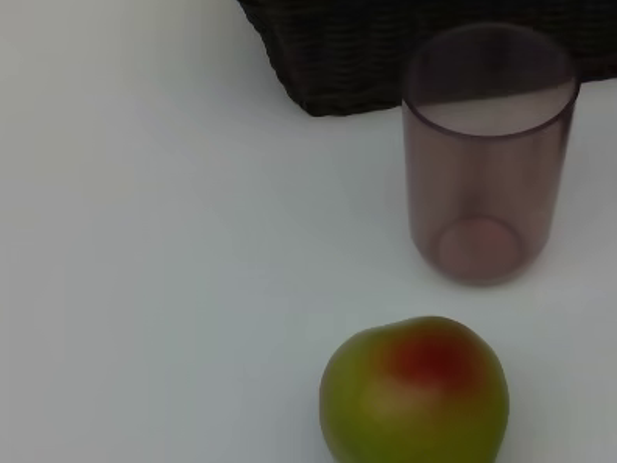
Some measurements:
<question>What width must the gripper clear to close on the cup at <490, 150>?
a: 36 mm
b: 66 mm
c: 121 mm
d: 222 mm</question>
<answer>b</answer>
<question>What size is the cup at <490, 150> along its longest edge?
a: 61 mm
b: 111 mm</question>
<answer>b</answer>
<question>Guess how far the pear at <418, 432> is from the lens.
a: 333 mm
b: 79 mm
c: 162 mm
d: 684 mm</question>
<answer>a</answer>
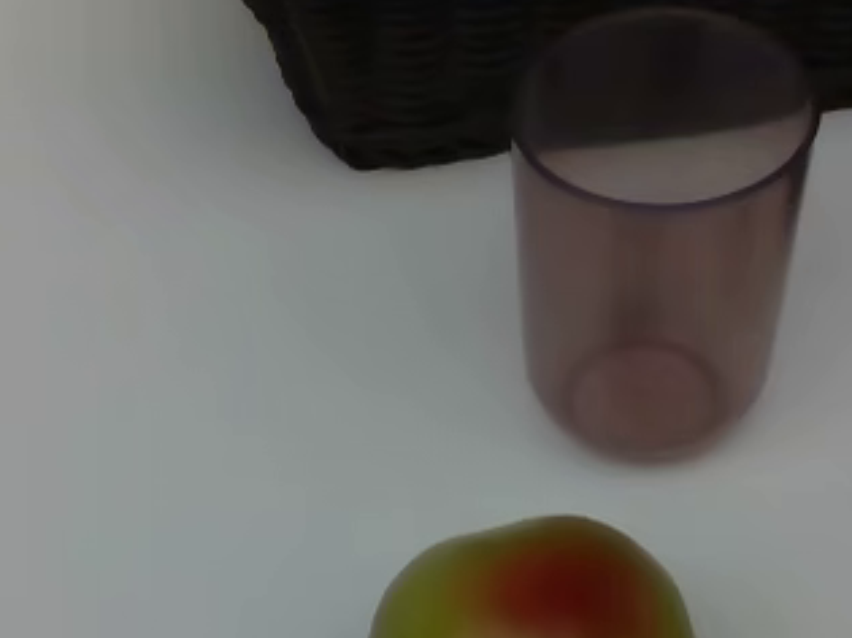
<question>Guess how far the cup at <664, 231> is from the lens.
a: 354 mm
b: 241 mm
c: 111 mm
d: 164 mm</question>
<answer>a</answer>
